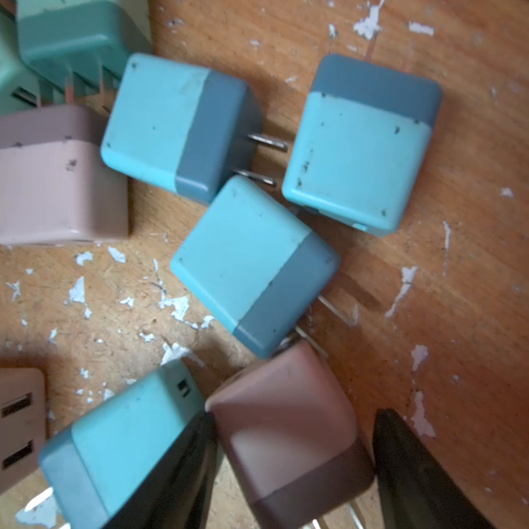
* **which closer to hand, the blue plug at (x=123, y=440) or the pink plug at (x=293, y=444):** The pink plug.
